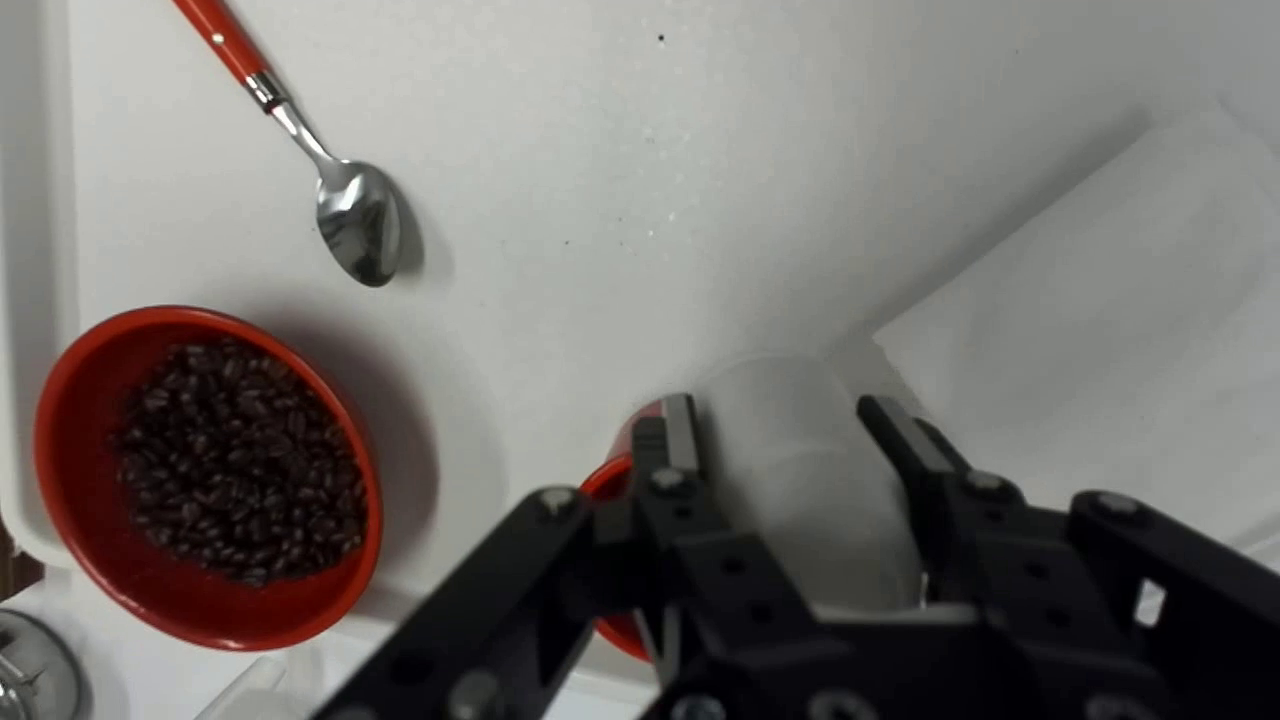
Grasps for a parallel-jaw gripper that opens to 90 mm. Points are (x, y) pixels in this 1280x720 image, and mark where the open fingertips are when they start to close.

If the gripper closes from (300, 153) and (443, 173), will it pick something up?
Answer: No

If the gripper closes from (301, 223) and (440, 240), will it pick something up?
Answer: Yes

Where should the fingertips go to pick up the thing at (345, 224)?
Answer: [[291, 198], [447, 240]]

